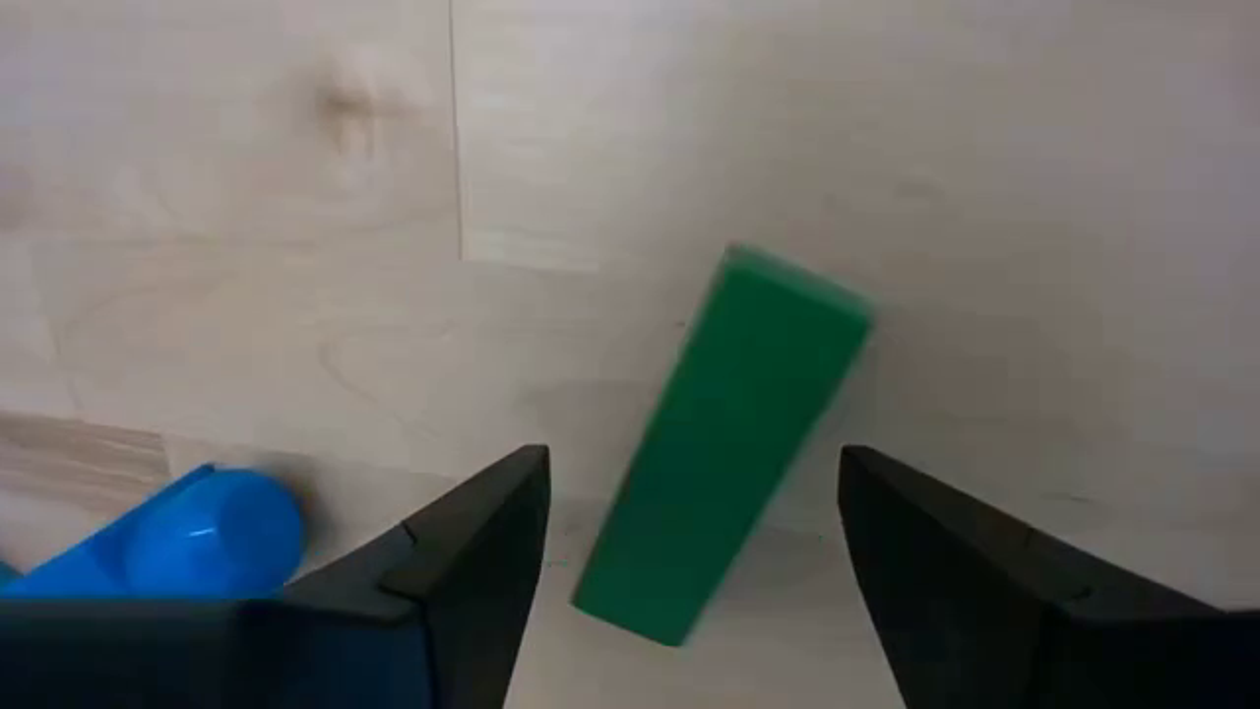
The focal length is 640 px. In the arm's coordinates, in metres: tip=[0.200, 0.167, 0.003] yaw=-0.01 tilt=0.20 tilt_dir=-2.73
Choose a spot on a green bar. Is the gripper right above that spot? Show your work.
Green bar: pixel (727, 442)
Going straight down, the gripper lands at: (697, 467)
Gap right in the image ≈ 0.005 m
Gap up in the image ≈ 0.006 m
Image right, in the arm's axes = (cos(yaw), sin(yaw)) = (cos(-0.01), sin(-0.01)) = (1.000, -0.010)
Image up, in the arm's axes = (-sin(yaw), cos(yaw)) = (0.010, 1.000)
Move = gap right × image right + gap up × image up = 0.005 × (1.000, -0.010) + 0.006 × (0.010, 1.000) = (0.005, 0.006) m
Target = tip + move = (0.200, 0.167) + (0.005, 0.006) = (0.205, 0.173) m
Length of the move = √(0.005² + 0.006²) = 0.008 m
Lined up (within 0.02 m)? 0.008 < 0.02, so yes
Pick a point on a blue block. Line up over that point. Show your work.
Blue block: pixel (170, 542)
Going straight down, the gripper lands at: (697, 467)
Gap right in the image ≈ -0.098 m
Gap up in the image ≈ -0.020 m
Image right, in the arm's axes = (cos(yaw), sin(yaw)) = (cos(-0.01), sin(-0.01)) = (1.000, -0.010)
Image up, in the arm's axes = (-sin(yaw), cos(yaw)) = (0.010, 1.000)
Move = gap right × image right + gap up × image up = -0.098 × (1.000, -0.010) + (-0.020) × (0.010, 1.000) = (-0.098, -0.019) m
Target = tip + move = (0.200, 0.167) + (-0.098, -0.019) = (0.102, 0.148) m
Length of the move = √((-0.098)² + (-0.019)²) = 0.100 m
Lined up already (within 0.02 m)? 0.100 ≥ 0.02, so no
